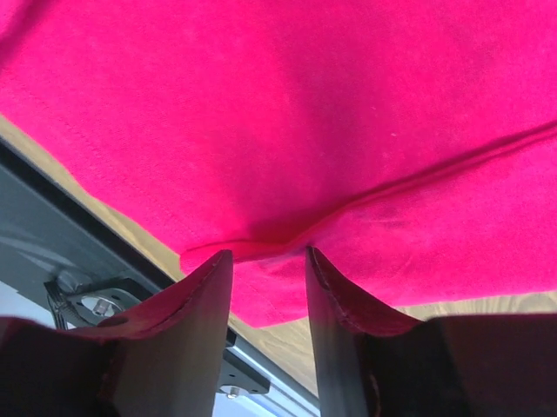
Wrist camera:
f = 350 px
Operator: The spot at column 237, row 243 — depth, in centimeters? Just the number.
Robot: 16.9
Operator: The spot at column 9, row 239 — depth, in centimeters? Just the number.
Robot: 20.8
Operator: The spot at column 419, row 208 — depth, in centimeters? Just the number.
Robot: 12.9
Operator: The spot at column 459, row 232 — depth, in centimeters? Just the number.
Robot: 13.4
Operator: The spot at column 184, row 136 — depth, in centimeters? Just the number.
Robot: 12.7
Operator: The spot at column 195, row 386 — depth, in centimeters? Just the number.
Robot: 8.4
